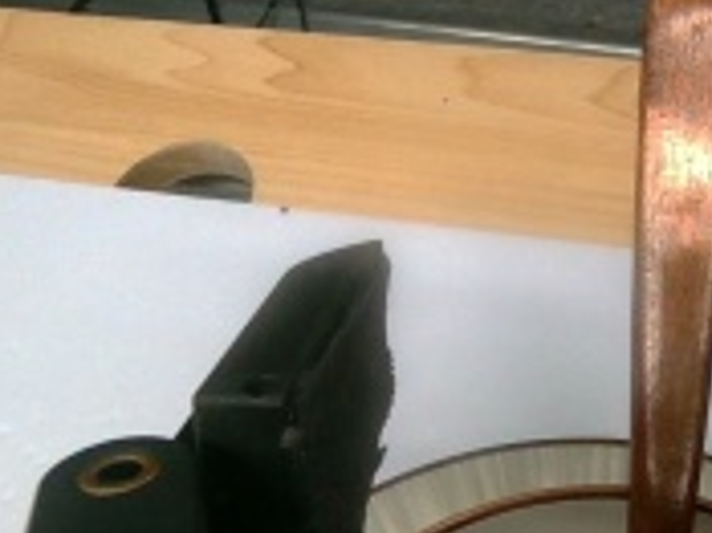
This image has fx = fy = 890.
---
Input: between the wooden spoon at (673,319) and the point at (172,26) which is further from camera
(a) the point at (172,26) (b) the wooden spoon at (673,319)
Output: (a)
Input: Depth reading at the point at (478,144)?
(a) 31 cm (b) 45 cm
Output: (a)
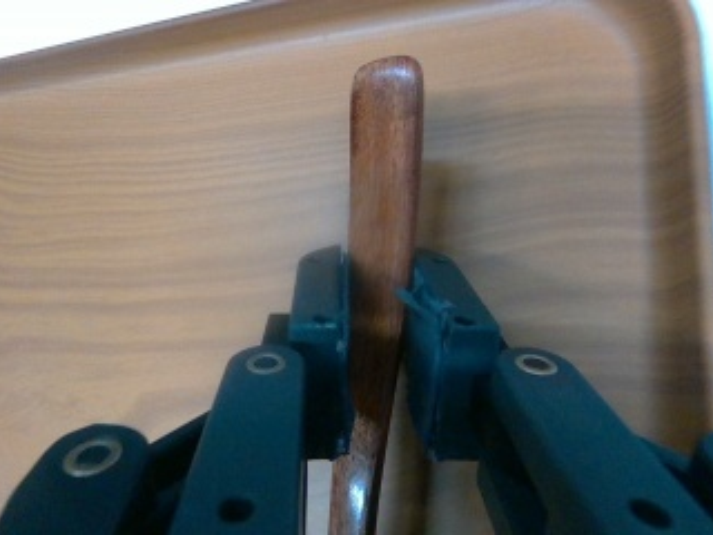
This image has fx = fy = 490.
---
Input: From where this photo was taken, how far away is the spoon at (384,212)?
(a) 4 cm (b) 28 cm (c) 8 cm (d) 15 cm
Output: (c)
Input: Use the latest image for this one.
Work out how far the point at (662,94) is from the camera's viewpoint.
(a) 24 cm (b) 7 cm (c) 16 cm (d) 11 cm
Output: (d)
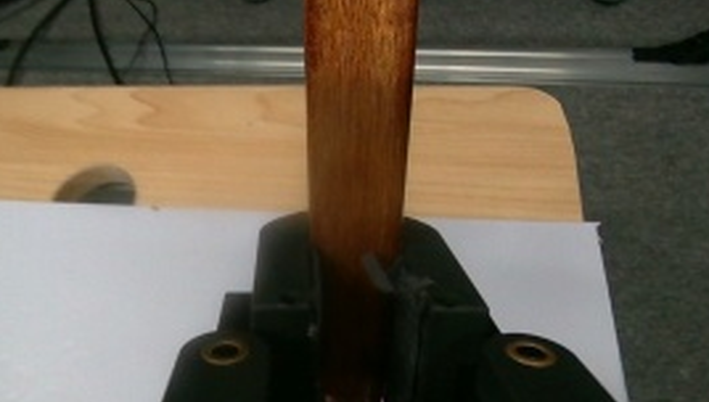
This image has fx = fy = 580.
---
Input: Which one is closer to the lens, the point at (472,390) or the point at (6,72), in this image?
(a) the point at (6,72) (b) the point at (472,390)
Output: (b)
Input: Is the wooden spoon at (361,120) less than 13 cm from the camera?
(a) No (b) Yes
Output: (b)
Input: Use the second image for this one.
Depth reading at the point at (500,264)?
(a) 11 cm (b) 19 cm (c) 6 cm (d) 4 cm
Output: (a)
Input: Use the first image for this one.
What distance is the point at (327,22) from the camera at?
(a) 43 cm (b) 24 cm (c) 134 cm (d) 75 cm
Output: (c)
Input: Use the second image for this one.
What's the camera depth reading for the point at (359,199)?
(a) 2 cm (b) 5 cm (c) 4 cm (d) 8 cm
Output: (d)
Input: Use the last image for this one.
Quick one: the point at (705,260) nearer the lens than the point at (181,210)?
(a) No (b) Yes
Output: (a)
